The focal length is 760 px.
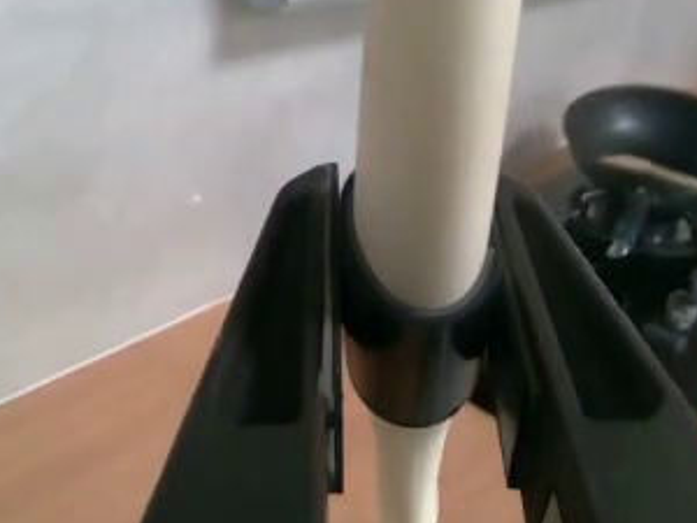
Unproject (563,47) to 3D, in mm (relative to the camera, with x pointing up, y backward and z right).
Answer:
(334, -1165, 333)

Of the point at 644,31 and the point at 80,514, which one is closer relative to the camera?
the point at 80,514

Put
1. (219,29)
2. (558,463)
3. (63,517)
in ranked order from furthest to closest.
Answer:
(219,29)
(63,517)
(558,463)

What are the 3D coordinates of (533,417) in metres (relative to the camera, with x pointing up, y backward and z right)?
(-0.017, -0.082, 0.020)

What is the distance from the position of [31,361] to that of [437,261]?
2.415ft

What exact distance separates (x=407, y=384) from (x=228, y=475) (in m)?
0.037

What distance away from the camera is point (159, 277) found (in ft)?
2.700

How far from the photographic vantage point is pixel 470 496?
25.57 inches

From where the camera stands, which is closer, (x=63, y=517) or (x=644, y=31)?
(x=63, y=517)

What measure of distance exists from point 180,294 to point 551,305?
79.9 centimetres

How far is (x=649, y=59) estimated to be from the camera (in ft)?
4.674

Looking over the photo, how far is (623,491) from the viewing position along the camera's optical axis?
0.066 metres

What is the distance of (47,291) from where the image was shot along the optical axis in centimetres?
72.3

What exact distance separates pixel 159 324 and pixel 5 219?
0.797 ft

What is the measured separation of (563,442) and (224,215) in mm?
819

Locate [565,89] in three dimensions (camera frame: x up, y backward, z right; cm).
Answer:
(28.1, -122.5, 35.3)

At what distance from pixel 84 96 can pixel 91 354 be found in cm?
28.2

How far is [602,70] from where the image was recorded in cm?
130.0

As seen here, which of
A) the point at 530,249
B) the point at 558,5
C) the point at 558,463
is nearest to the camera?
the point at 558,463

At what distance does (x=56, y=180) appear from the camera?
2.225 feet

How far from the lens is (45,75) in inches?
24.54

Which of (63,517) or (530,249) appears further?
(63,517)

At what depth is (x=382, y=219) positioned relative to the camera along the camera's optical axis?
0.089 meters
